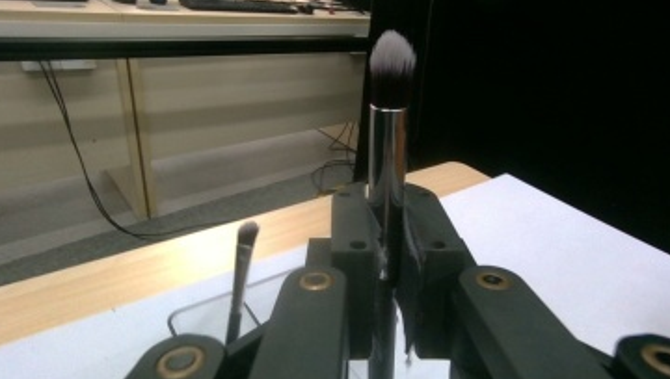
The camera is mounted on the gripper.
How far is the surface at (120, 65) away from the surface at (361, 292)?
1400 millimeters
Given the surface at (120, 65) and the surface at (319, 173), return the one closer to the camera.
the surface at (120, 65)
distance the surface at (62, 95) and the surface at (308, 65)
895 millimeters
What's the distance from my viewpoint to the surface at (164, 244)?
458 millimeters
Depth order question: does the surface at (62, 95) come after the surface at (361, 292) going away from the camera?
yep
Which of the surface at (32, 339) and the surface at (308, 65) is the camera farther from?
the surface at (308, 65)
